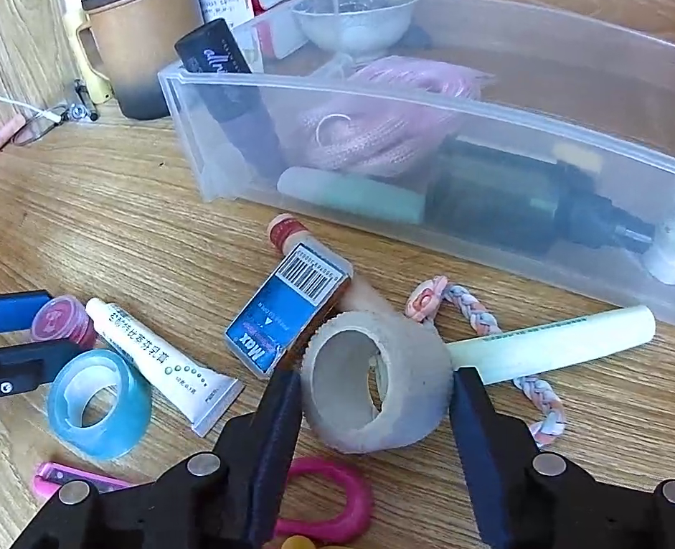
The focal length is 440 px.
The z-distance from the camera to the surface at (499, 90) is 26.6 cm.
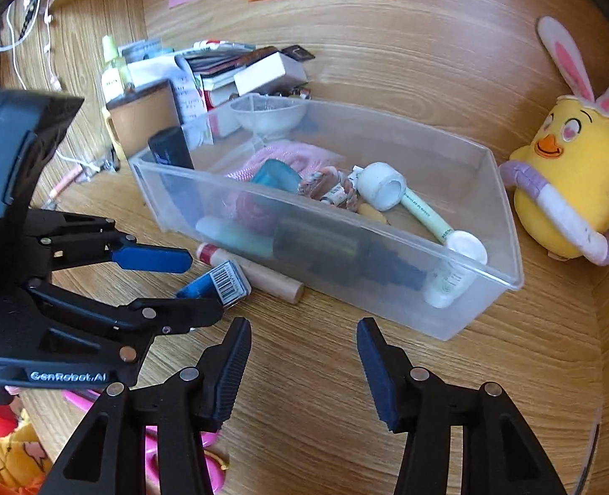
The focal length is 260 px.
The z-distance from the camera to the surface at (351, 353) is 14.3 cm.
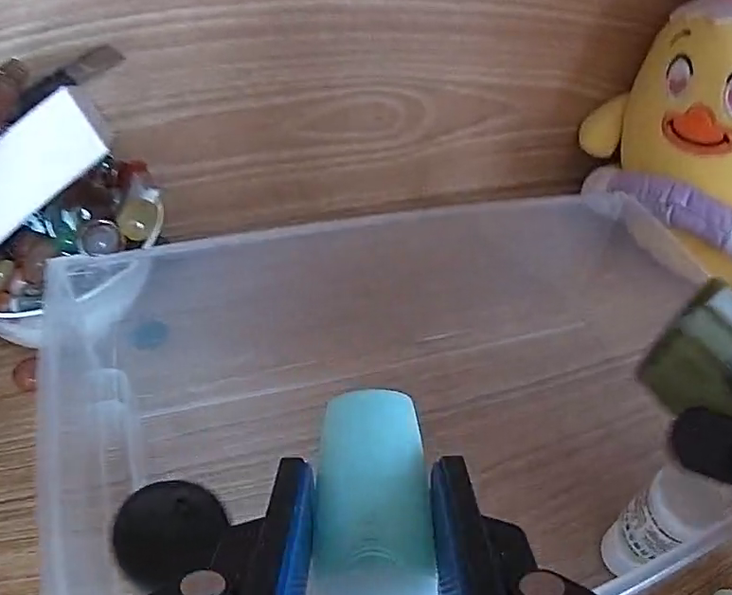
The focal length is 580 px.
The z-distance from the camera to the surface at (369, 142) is 33.8 cm.
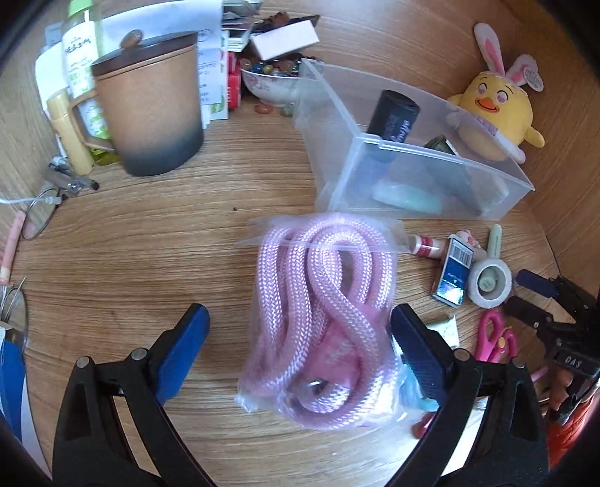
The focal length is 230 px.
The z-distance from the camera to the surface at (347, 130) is 10.8 cm.
